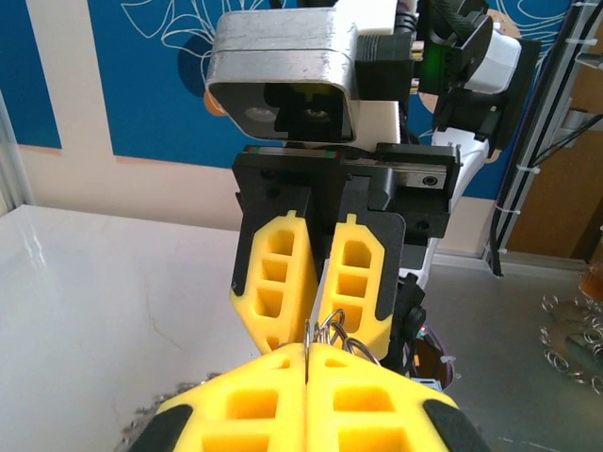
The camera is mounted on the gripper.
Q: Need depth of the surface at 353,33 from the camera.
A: 9.8 centimetres
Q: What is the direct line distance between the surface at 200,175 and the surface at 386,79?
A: 69.3 centimetres
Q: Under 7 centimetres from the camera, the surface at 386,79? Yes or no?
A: No
